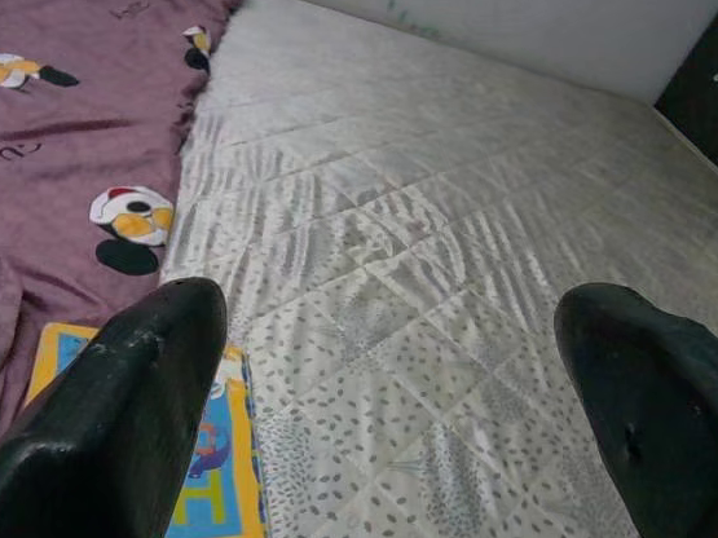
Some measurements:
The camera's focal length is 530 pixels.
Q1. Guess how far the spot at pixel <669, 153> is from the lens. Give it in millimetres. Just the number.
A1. 1273

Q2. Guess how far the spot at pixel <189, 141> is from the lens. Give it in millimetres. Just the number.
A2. 711

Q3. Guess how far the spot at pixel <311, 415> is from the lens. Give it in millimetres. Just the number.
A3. 455

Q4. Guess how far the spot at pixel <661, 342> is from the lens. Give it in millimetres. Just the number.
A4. 70

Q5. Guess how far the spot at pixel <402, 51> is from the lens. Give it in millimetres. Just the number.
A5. 1244

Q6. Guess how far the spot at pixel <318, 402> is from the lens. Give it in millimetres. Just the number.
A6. 467

